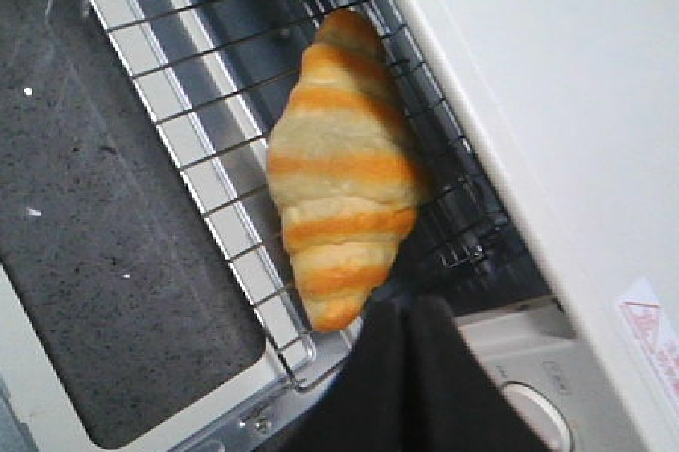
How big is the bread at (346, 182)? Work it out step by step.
True span ≈ 12.4 cm
Edge pixels: (307, 49), (377, 285)
Span in the image = sqrt((377 - 307)^2 + (285 - 49)^2) = 246 px
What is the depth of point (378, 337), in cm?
9.8
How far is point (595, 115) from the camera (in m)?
0.310
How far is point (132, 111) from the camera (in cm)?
39.3
